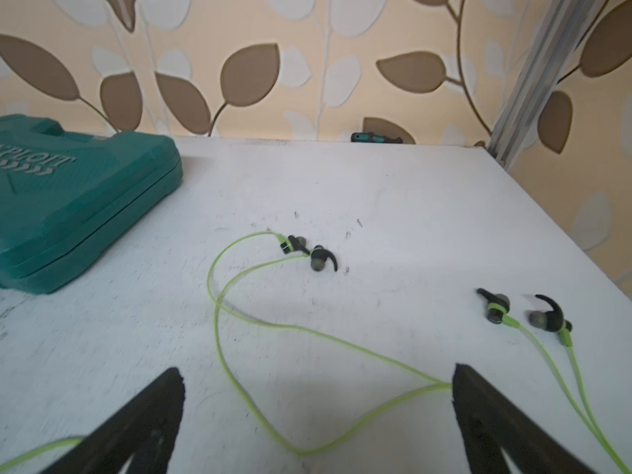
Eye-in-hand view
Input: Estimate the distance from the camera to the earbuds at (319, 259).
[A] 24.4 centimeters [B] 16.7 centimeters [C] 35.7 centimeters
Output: A
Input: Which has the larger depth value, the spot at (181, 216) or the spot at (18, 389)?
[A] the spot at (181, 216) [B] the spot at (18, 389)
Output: A
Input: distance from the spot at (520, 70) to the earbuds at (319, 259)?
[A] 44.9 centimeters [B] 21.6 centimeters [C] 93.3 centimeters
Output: A
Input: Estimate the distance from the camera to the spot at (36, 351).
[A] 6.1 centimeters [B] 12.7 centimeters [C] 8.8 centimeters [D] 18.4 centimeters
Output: D
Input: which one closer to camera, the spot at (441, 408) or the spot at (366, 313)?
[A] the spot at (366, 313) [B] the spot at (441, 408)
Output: B
